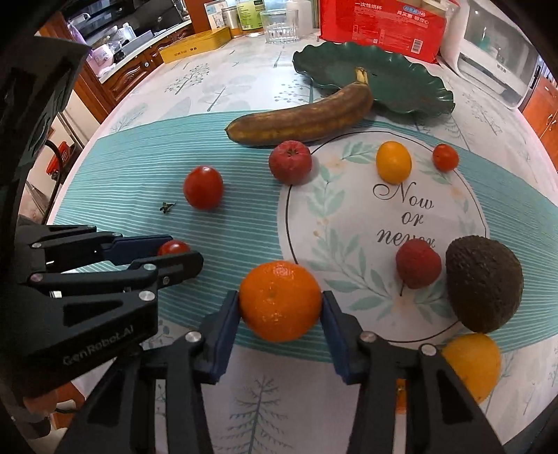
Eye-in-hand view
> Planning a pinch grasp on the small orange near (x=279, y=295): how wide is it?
4.3 centimetres.
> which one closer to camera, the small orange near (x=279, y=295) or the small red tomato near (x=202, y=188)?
The small orange.
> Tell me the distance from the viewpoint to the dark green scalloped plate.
20.9 centimetres.
